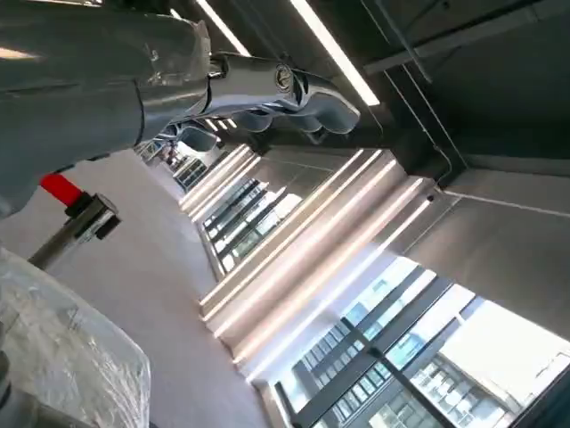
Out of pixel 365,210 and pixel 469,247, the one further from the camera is pixel 365,210.
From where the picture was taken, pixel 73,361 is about 0.38m away.
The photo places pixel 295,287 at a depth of 3.34m.
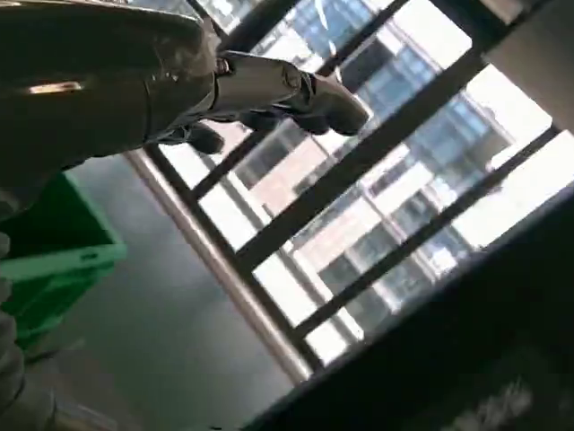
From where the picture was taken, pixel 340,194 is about 2.28m away.
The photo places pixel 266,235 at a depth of 2.35m.
